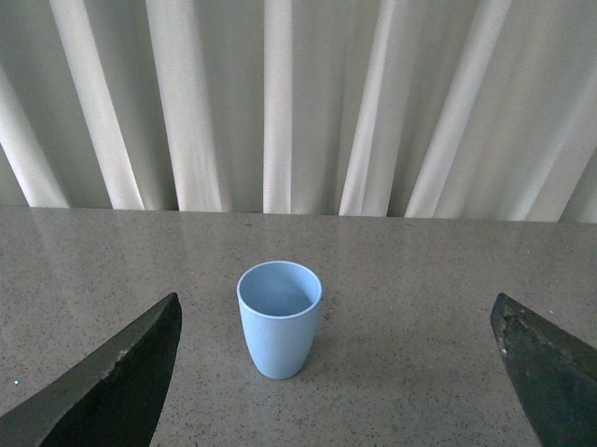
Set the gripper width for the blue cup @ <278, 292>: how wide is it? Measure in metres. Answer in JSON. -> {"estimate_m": 0.068}
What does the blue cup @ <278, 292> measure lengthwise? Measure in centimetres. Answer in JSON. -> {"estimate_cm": 11.6}
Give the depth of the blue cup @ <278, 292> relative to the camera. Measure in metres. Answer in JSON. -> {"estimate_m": 0.390}
